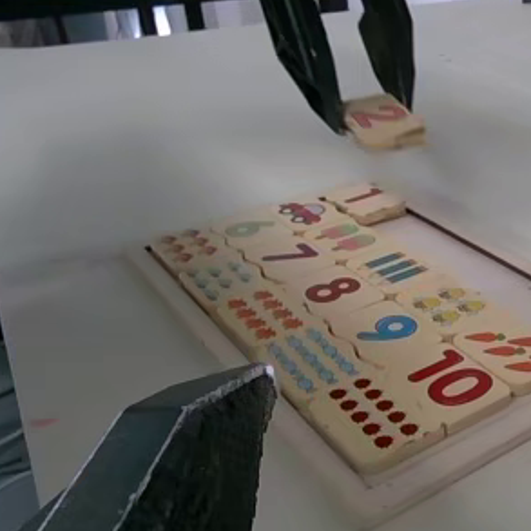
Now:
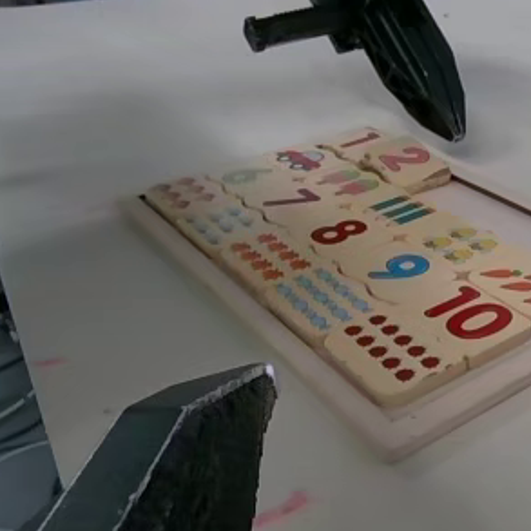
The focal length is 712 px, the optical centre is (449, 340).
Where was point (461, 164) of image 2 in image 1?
[457, 220]
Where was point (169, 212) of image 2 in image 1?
[172, 265]
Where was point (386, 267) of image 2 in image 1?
[375, 328]
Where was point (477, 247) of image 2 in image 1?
[464, 309]
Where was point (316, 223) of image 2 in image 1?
[311, 280]
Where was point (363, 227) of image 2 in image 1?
[356, 285]
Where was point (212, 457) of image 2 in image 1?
on the gripper
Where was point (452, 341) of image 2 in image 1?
[432, 407]
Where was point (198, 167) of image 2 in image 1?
[202, 219]
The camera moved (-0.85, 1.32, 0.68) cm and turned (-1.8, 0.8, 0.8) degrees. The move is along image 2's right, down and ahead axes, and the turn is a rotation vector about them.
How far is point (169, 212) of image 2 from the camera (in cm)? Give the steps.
Same point in image 1: (172, 265)
Lens distortion: small
Without the rotation = (172, 265) rotated by (1.8, -0.8, -0.8) degrees = (158, 246)
Parallax in y = 246 − 212 = 34 px
Pixels from centre = 246 − 340 = -94 px
Depth = (focal length × move down − pixels from centre × move ahead) ÷ parallax = (712 × 1.32 − (-94) × 0.68) ÷ 34 = (939.84 − (-63.92)) ÷ 34 = 1003.76 ÷ 34 = 29.5 cm
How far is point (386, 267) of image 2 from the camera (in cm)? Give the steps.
Same point in image 1: (375, 328)
Lens distortion: small
Without the rotation = (375, 328) rotated by (1.8, -0.8, -0.8) degrees = (365, 307)
Parallax in y = 307 − 267 = 40 px
Pixels from centre = 307 − 340 = -33 px
Depth = (focal length × move down − pixels from centre × move ahead) ÷ parallax = (712 × 1.32 − (-33) × 0.68) ÷ 40 = (939.84 − (-22.44)) ÷ 40 = 962.28 ÷ 40 = 24.1 cm
